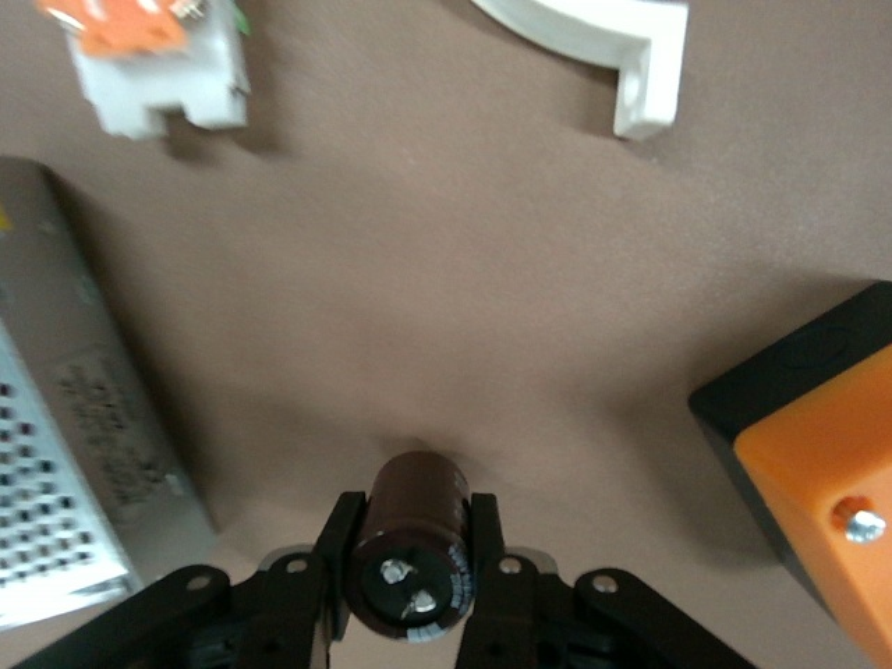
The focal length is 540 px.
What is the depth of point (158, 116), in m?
0.13
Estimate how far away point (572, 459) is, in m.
0.17
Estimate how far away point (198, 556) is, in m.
0.16
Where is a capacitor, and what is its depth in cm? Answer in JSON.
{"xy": [410, 588], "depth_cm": 12.5}
